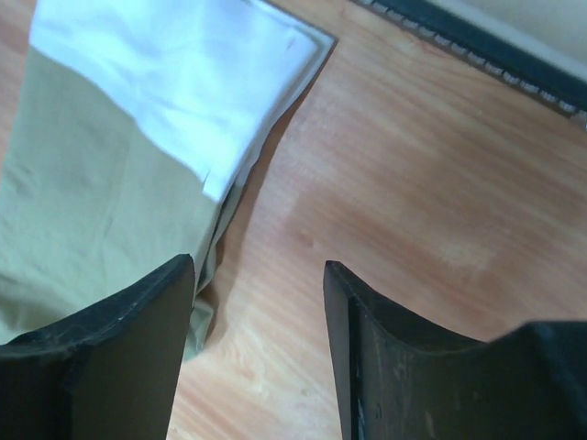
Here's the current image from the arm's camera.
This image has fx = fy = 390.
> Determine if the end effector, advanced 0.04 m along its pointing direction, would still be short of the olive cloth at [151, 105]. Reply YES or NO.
YES.
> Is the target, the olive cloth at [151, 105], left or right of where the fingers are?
left
